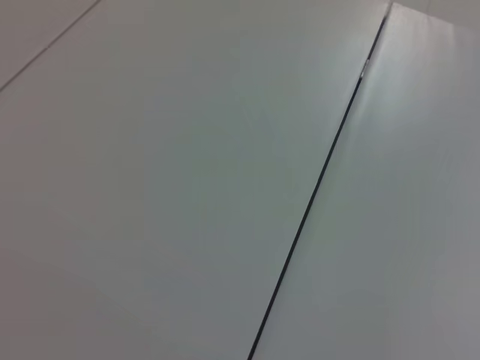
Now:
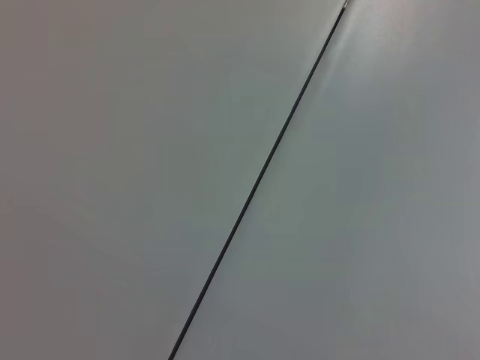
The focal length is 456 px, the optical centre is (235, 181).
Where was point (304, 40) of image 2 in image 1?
[325, 111]
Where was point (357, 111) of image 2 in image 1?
[384, 176]
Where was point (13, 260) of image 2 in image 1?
[58, 347]
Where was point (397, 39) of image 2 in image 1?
[416, 103]
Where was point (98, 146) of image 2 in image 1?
[135, 227]
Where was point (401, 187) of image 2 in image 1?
[437, 251]
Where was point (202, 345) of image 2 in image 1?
out of view
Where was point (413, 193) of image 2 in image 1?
[450, 256]
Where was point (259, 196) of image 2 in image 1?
[293, 268]
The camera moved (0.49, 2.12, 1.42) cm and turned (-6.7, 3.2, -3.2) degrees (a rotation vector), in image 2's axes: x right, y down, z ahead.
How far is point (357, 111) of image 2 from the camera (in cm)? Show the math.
Match in image 1: (384, 176)
Lens distortion: small
Corrected for the turn = (384, 176) rotated by (6.7, -3.2, 3.2) degrees = (359, 130)
Shift in y = 130 − 111 = 19 px
Pixels from centre = 130 − 181 = -51 px
Depth = (focal length × move down − pixels from centre × move ahead) ÷ shift = (456 × 2.12 − (-51) × 1.42) ÷ 19 = (966.72 − (-72.42)) ÷ 19 = 1039.14 ÷ 19 = 54.7 cm
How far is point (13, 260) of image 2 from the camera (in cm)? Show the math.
Match in image 1: (58, 347)
Lens distortion: small
Corrected for the turn = (58, 347) rotated by (6.7, -3.2, 3.2) degrees = (27, 281)
Shift in y = 281 − 260 = 21 px
Pixels from centre = 281 − 181 = 100 px
Depth = (focal length × move down − pixels from centre × move ahead) ÷ shift = (456 × 2.12 − 100 × 1.42) ÷ 21 = (966.72 − 142) ÷ 21 = 824.72 ÷ 21 = 39.3 cm
